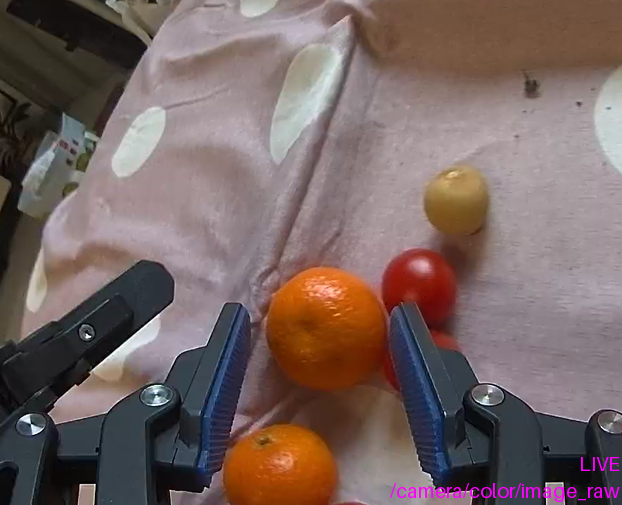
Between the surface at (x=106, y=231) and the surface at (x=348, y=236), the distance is 22.0 cm.
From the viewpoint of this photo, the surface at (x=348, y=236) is 19.9 cm away.
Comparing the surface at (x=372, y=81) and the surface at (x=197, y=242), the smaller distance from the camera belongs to the surface at (x=372, y=81).
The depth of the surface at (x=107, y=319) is 12.5 cm.
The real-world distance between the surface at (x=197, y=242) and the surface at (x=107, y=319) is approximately 14.2 cm.
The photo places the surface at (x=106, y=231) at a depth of 32.2 cm.
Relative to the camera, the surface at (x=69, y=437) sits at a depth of 7.1 cm.
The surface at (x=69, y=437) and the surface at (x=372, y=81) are 20.7 cm apart.
